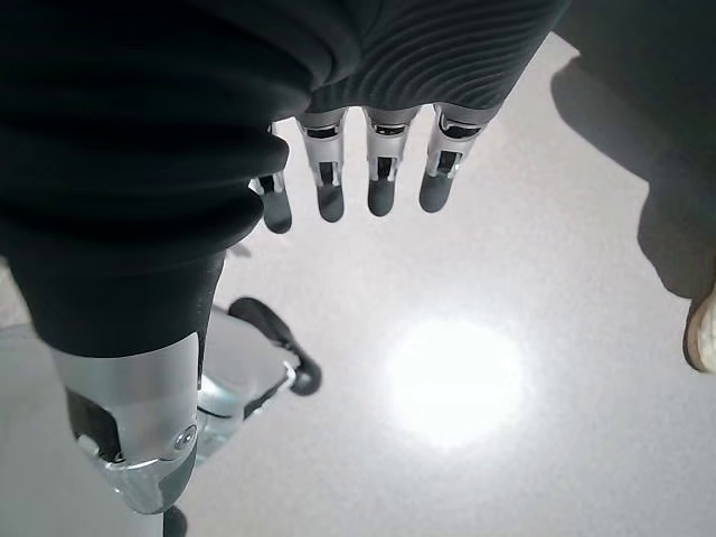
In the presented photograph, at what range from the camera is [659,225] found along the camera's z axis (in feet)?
2.11

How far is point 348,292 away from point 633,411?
53.2 cm

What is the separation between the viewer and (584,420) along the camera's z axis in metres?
0.58

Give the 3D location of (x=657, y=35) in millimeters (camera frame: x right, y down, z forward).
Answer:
(633, -504, 704)

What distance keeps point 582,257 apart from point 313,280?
49.3cm

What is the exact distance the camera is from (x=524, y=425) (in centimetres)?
58.1

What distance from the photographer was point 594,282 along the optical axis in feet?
2.04

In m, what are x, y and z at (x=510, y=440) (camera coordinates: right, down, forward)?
(0.260, 0.279, 0.577)

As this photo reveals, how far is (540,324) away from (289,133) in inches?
22.86

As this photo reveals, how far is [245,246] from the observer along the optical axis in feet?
2.02

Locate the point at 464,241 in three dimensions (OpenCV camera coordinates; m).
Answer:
(0.201, -0.060, 0.628)

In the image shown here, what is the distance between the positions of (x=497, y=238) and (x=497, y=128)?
0.22 metres

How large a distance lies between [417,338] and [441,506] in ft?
0.88

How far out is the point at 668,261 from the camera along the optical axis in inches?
24.93

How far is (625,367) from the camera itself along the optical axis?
1.974 feet

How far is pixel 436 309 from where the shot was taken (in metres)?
0.61

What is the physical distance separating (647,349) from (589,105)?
477mm

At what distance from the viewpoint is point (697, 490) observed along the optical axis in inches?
22.51
